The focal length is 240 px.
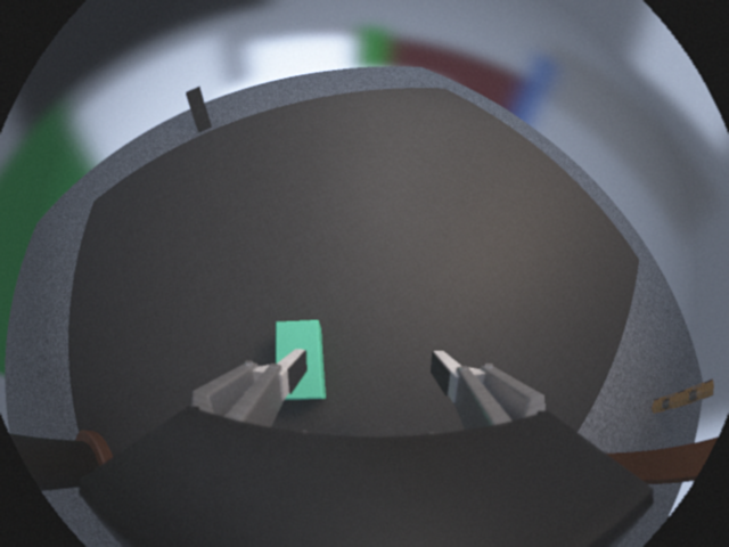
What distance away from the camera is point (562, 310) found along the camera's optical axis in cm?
25.6

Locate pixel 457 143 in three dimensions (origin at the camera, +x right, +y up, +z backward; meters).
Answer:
(0.196, 0.275, -0.435)

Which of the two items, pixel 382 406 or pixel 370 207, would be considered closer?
pixel 382 406

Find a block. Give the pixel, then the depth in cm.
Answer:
(310, 342), 19.3 cm

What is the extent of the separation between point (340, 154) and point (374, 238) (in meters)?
0.188

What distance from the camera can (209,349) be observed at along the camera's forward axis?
20.6 cm

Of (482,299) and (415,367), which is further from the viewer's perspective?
(482,299)

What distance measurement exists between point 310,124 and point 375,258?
35.2 cm

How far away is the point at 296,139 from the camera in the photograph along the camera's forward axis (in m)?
0.396

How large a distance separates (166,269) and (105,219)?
0.297m

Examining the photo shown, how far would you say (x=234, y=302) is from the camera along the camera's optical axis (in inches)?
9.22

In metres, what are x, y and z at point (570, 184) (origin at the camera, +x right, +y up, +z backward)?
(0.531, 0.231, -0.437)

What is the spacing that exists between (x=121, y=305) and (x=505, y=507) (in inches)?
15.94

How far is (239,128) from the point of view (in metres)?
0.426

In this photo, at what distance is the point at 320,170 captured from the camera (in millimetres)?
349

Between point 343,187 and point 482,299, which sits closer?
point 482,299

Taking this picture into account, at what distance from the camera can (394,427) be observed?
7.35 inches

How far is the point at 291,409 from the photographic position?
188 mm
